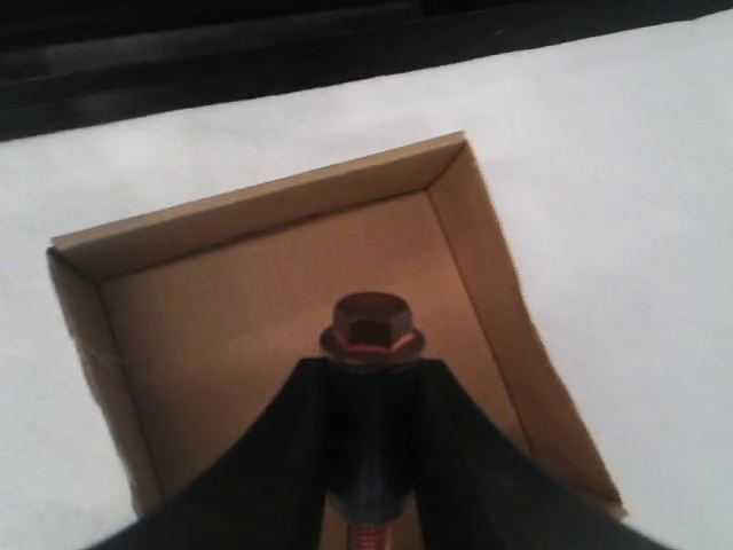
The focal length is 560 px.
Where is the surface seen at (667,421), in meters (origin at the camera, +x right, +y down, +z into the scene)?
(0.141, 0.080, 0.269)

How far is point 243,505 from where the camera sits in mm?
67

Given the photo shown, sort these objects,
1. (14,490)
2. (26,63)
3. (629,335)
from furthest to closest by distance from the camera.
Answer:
(629,335)
(26,63)
(14,490)

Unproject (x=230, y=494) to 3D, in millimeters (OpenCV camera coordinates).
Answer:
(-17, 30, 70)

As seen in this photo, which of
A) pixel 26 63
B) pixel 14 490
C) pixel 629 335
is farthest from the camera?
pixel 629 335

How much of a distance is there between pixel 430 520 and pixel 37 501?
0.166m

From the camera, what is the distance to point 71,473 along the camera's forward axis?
20.2 cm

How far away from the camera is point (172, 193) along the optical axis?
0.778 ft

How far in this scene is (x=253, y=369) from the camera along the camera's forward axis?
0.227 meters

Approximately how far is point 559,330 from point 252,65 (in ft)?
0.590

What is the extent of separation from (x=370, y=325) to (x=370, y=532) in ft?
0.148

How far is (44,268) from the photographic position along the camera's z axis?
0.710ft

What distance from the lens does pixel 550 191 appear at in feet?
0.936

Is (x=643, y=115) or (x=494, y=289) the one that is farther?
(x=643, y=115)

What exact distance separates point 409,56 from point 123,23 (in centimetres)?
12.6

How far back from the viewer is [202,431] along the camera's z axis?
217mm

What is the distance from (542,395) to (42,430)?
184 mm

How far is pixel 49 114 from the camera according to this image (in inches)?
8.45

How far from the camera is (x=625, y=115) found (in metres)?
0.310

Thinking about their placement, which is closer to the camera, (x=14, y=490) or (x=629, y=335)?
(x=14, y=490)

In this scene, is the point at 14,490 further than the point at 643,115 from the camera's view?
No

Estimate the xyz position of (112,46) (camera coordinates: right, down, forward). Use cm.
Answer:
(-10.8, -8.7, 24.3)

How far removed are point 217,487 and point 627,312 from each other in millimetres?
254
